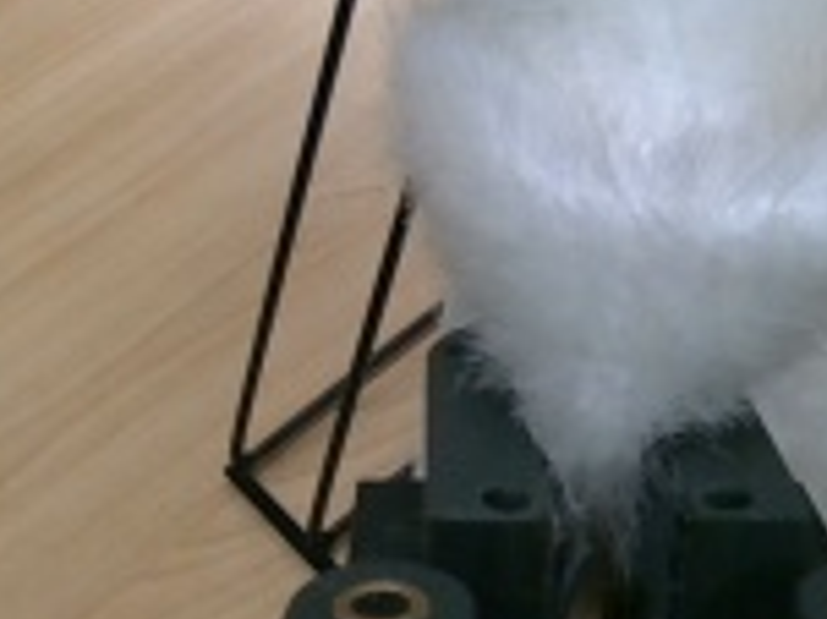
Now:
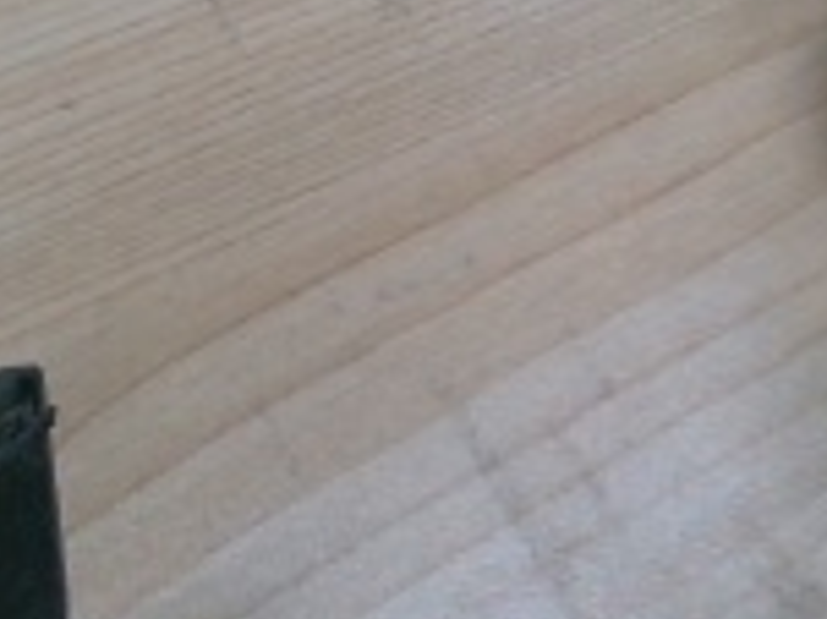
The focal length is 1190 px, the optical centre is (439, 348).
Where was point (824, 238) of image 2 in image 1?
out of view
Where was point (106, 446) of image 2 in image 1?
out of view
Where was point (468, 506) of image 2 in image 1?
out of view
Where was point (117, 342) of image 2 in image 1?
out of view
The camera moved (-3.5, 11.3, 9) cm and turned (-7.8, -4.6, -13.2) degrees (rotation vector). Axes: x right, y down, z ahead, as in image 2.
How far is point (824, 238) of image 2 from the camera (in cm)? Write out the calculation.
Match in image 1: out of view, so can't triangulate
Estimated depth ≈ 14.2 cm
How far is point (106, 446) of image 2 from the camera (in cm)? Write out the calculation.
Match in image 1: out of view, so can't triangulate
Estimated depth ≈ 13.2 cm
